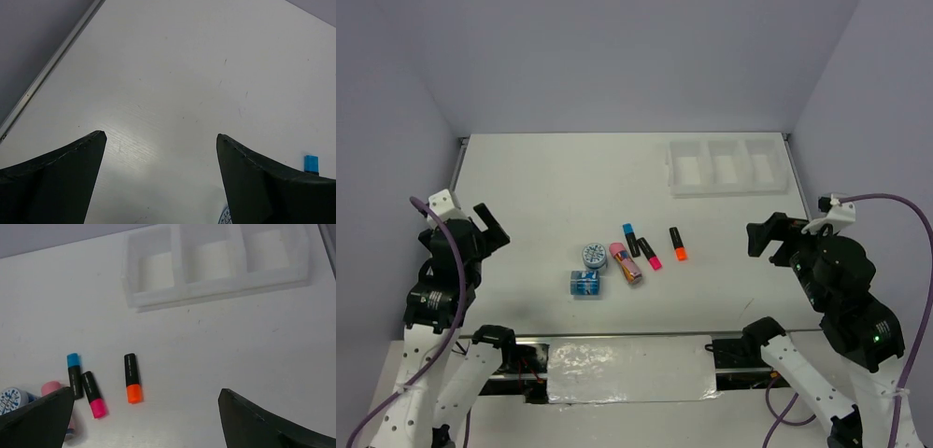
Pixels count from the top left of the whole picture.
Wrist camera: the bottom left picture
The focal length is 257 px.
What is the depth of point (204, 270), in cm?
58.4
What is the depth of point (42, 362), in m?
0.602
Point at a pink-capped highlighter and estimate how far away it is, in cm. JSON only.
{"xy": [94, 395], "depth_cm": 51.6}
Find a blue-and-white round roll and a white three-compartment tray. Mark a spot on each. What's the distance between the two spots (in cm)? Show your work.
Blue-and-white round roll: pixel (10, 400), depth ≈ 49.8 cm
White three-compartment tray: pixel (217, 286), depth ≈ 52.1 cm
Offset across the image ≈ 47.0 cm
Depth offset = 52.1 - 49.8 = 2.3 cm
Straight-line distance = √(offset across the image² + depth offset²) = √(47.0² + 2.3²) = 47.1 cm
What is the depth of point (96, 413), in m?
0.501
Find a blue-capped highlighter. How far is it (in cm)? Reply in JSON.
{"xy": [74, 375], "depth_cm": 54.9}
